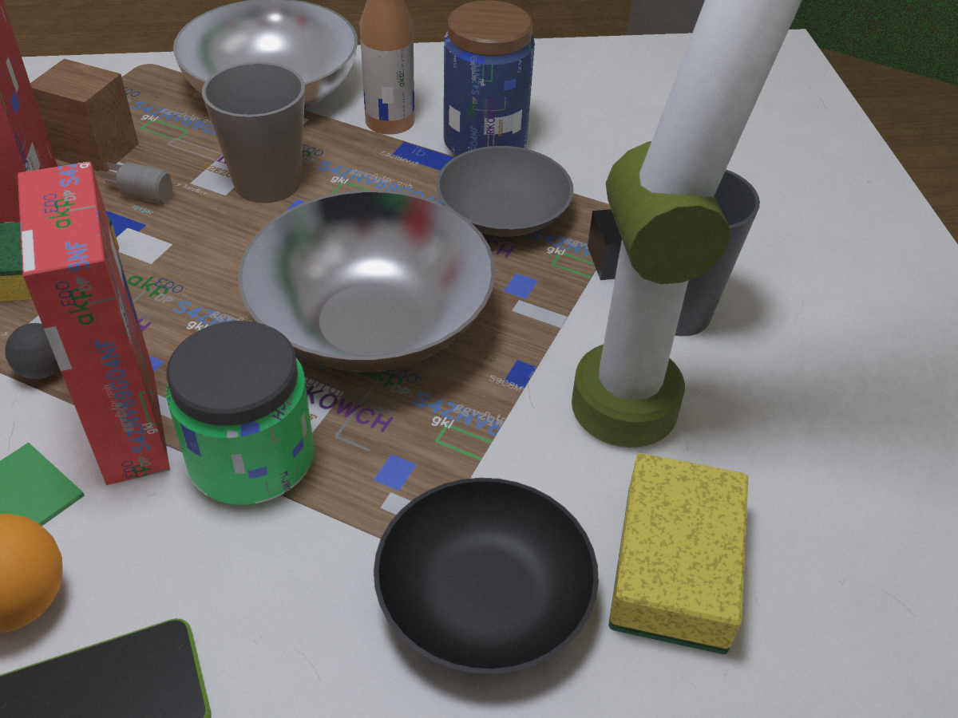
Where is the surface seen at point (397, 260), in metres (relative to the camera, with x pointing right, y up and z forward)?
(-0.065, 0.079, 0.801)

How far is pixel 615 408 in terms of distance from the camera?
26.46 inches

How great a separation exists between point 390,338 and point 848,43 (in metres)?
2.60

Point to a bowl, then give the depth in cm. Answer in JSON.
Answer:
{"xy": [485, 575], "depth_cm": 61.5}

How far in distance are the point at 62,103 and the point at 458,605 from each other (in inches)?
21.95

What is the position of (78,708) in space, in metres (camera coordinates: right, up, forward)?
(-0.219, -0.191, 0.546)

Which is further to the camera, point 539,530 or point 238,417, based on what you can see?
point 539,530

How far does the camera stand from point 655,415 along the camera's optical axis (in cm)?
67.2

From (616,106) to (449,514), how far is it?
526mm

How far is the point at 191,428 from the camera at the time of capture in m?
0.60

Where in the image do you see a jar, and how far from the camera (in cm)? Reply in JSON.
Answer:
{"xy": [487, 76], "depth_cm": 84.6}

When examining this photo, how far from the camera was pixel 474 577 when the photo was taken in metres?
0.61

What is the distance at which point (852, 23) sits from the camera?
286.7cm

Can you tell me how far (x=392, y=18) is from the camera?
2.849 feet

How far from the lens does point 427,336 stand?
75.4 centimetres

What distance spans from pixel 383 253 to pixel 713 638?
1.297 ft

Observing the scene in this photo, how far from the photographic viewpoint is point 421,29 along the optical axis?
295.5 cm

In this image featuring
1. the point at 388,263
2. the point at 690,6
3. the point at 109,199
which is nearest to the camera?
the point at 388,263

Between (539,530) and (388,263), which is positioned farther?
(388,263)
